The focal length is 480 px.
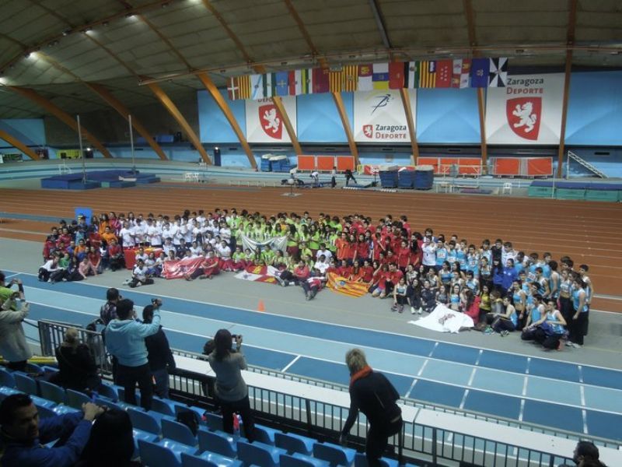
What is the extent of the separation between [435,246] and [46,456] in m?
10.3

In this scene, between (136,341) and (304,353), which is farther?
(304,353)

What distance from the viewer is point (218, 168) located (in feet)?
133

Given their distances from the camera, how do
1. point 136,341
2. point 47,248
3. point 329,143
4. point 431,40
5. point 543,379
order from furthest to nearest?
point 329,143, point 431,40, point 47,248, point 543,379, point 136,341

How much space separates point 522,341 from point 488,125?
25.2m

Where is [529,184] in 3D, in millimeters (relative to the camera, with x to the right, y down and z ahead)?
(13354, -3023, 29672)

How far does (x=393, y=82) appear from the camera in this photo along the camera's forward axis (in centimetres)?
2559

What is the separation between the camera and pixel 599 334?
954 centimetres

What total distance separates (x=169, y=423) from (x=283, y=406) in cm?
146

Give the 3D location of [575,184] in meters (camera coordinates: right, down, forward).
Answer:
(14.07, -2.62, 25.75)

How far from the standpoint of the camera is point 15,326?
5.99 m

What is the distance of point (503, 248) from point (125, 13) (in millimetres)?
23976

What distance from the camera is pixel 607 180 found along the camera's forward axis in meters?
28.2

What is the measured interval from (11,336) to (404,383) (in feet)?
18.2

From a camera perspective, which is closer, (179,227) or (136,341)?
(136,341)

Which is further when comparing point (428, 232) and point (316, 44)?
point (316, 44)

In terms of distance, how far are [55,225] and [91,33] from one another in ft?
44.4

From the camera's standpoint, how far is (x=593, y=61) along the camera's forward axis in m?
27.2

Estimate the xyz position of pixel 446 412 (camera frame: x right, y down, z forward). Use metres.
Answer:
(1.49, 1.97, 5.33)

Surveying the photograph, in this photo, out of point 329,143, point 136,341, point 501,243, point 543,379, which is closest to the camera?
point 136,341

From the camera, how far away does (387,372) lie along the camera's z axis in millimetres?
8000

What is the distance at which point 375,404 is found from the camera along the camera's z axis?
154 inches

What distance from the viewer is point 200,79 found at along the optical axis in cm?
3403
